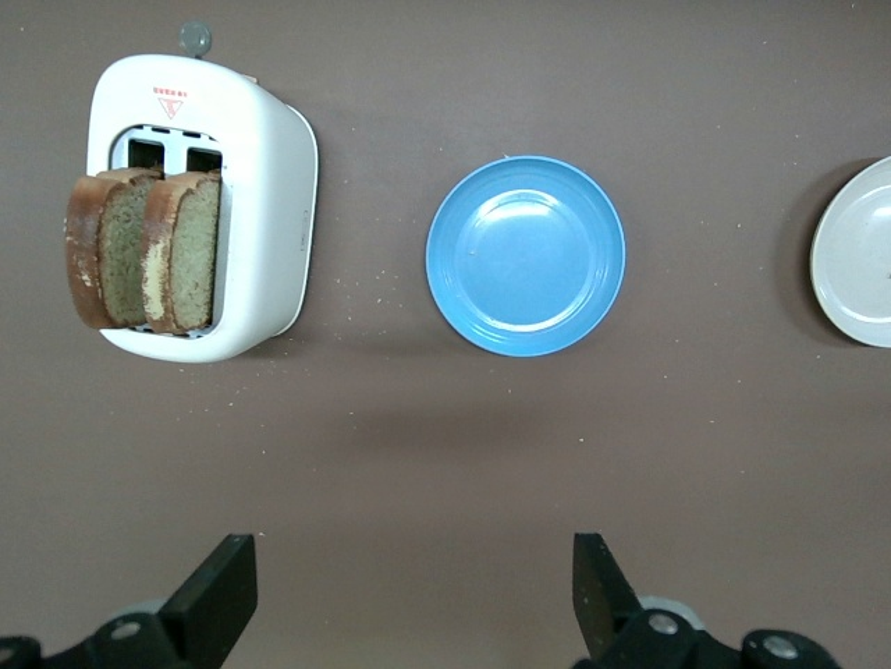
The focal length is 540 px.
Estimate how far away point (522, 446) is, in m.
0.603
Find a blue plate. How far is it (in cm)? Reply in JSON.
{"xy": [526, 240], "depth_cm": 55.0}
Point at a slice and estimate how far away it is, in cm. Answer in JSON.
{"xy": [184, 202], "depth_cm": 33.3}
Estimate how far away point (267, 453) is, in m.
0.599
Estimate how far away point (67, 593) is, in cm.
63.0
